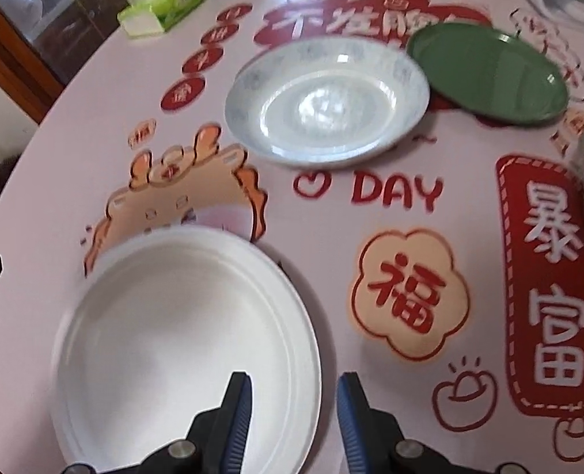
> how much deeper in the frame is the spot at (166,2) than point (419,44)
Use cm. Answer in JSON.
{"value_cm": 13.6}
> How much depth separates point (417,117) from the green plate at (488,68) (cm)? Answer in JSON.
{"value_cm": 5.2}
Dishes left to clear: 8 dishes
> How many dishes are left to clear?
8 dishes
> How far away from the viewer does the spot at (327,102) sit (cm)? Answer in JSON.
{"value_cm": 31.1}
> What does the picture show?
Round white and green dishes sit on a pink tablecloth printed with red Chinese characters and cartoon designs, with dark gripper fingers at the bottom edge.
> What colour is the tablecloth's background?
Pale pink
